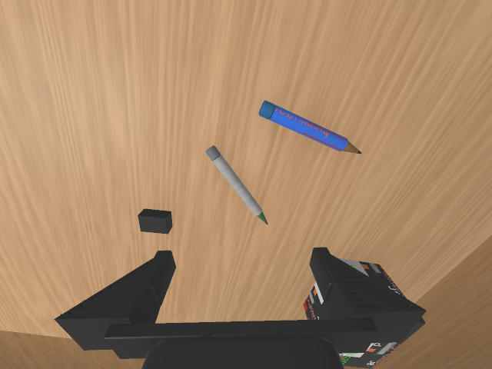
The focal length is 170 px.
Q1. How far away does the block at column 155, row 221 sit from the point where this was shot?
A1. 21.0cm

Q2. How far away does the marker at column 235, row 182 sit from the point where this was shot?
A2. 19.2cm

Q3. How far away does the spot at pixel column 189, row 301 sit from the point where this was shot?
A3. 30.7cm

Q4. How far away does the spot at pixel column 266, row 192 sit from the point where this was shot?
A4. 21.0cm

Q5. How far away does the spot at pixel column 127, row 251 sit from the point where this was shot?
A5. 25.5cm

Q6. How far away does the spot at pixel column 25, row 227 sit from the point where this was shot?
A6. 23.7cm

